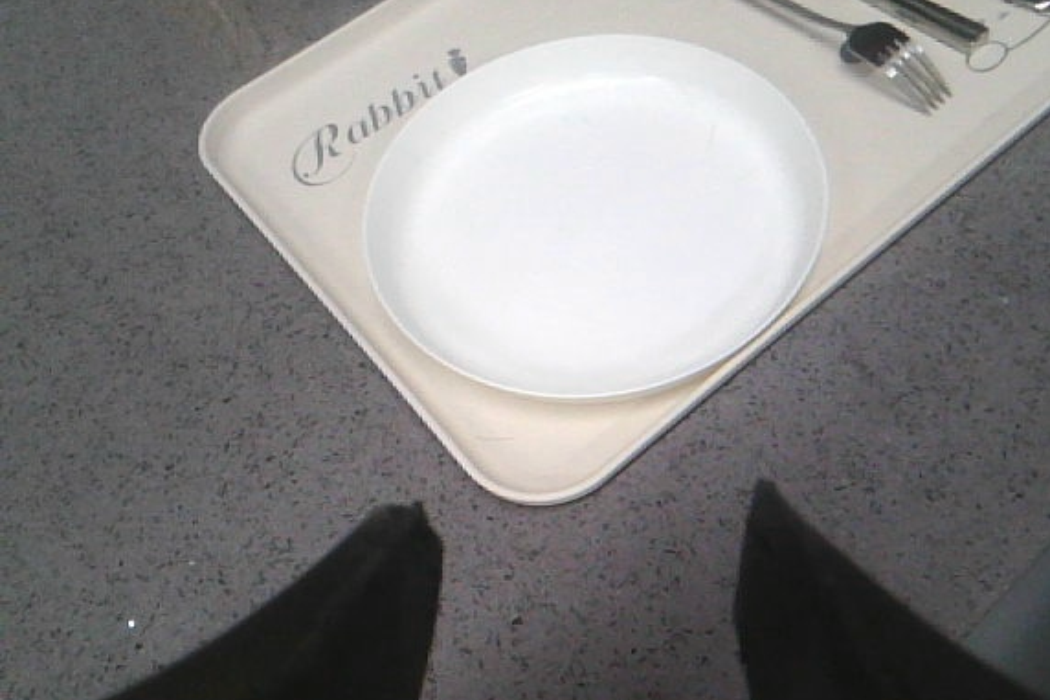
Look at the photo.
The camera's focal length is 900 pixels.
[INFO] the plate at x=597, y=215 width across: 7.2 in
